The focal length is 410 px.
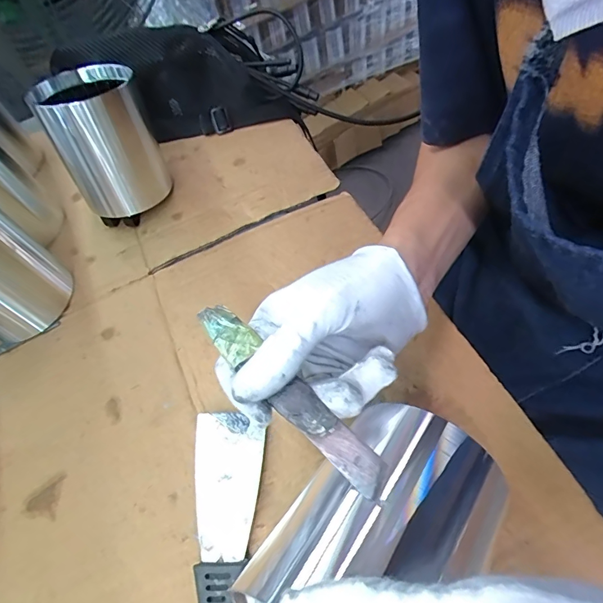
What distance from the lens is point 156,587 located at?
0.253 metres

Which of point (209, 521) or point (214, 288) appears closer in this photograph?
point (209, 521)

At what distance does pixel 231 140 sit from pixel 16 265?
257 millimetres

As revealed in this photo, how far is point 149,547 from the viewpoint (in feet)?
0.875

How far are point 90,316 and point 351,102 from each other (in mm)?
1554

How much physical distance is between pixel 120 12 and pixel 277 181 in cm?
82.1

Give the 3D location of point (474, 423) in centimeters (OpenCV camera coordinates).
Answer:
(11.7, 8.2, 27.9)

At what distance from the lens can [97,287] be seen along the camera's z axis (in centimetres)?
39.0

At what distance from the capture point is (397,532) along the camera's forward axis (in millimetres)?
177

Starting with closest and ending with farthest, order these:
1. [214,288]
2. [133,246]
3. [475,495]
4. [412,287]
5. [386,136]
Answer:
[475,495] → [412,287] → [214,288] → [133,246] → [386,136]

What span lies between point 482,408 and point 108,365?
0.958 feet

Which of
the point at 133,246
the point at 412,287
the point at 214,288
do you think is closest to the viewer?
the point at 412,287

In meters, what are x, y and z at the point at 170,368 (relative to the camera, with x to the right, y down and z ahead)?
(-0.106, 0.054, 0.335)

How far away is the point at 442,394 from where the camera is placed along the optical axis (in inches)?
11.46

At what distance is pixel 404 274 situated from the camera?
237 millimetres

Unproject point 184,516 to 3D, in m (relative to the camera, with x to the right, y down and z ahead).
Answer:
(-0.077, 0.142, 0.273)

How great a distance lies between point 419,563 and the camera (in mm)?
168

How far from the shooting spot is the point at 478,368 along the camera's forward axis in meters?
0.298

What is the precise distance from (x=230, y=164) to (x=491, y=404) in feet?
1.137

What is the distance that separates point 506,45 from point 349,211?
17.4cm

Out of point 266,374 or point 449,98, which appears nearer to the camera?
point 266,374

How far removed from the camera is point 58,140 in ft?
1.228

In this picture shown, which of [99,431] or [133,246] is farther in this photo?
[133,246]
